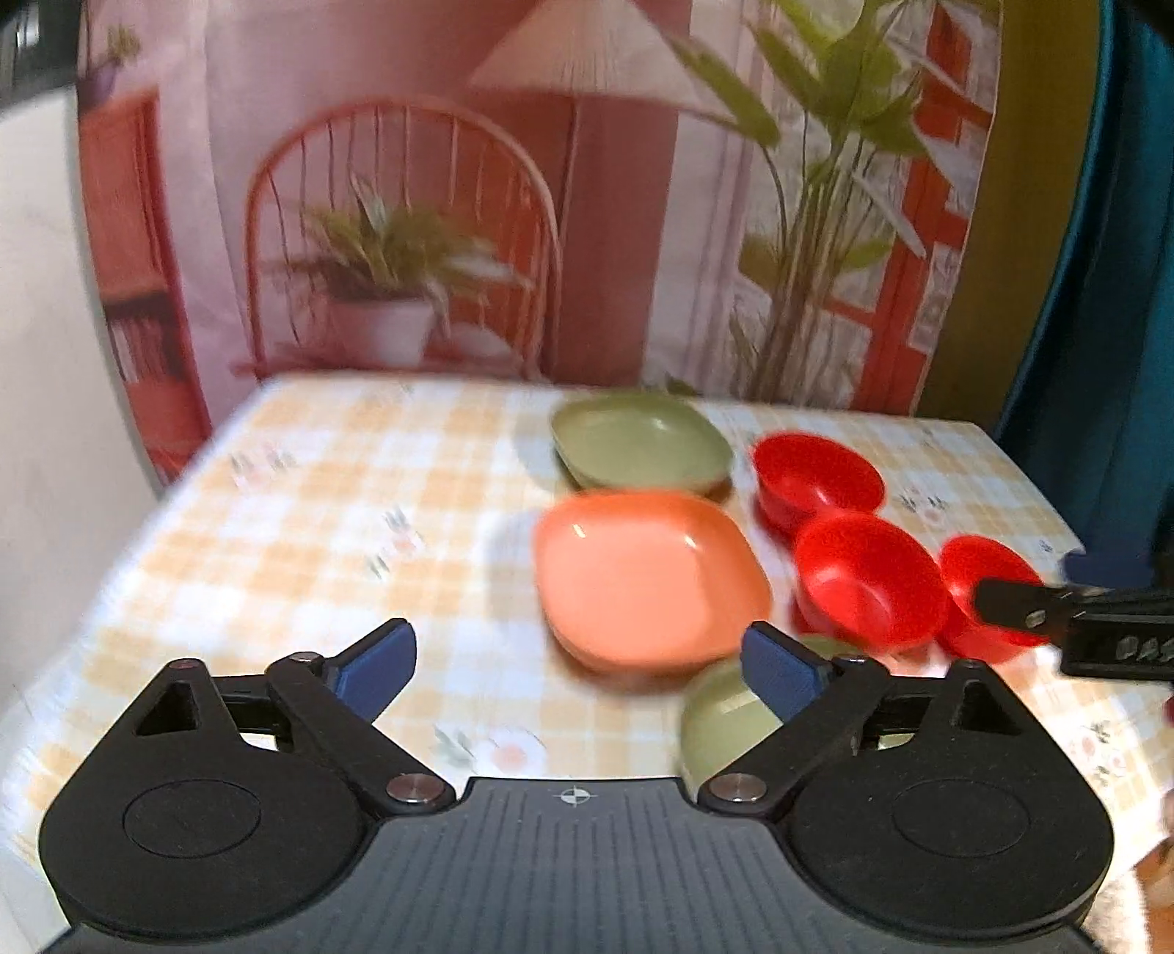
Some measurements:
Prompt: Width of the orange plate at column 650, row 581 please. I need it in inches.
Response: 6

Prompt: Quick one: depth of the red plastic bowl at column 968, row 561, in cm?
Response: 36

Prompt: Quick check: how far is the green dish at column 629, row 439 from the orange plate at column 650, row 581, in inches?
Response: 7

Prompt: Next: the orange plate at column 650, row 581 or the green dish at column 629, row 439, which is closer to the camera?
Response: orange plate

